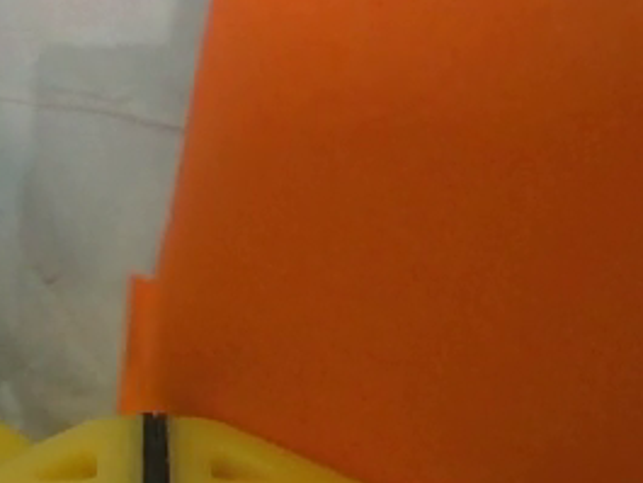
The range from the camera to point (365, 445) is 8 centimetres.
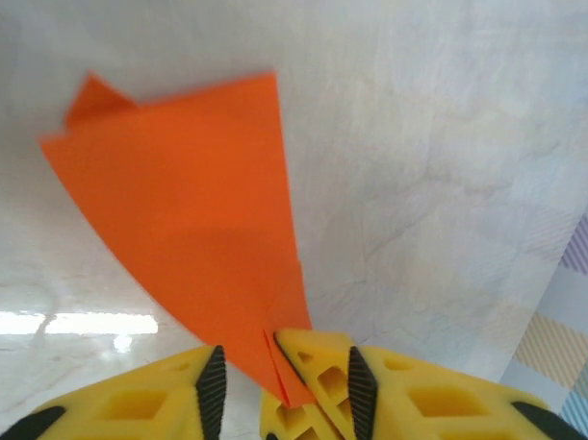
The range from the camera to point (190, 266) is 15 centimetres.
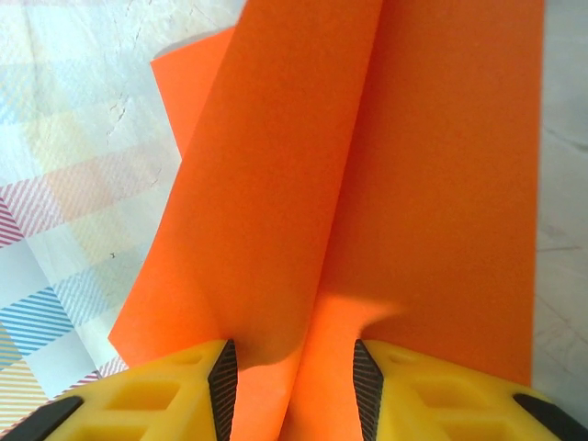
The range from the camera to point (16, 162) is 32 centimetres.
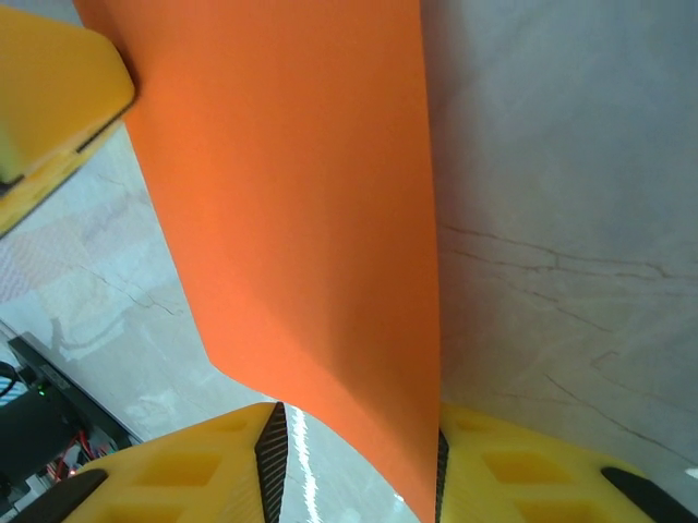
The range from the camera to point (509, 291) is 7 centimetres.
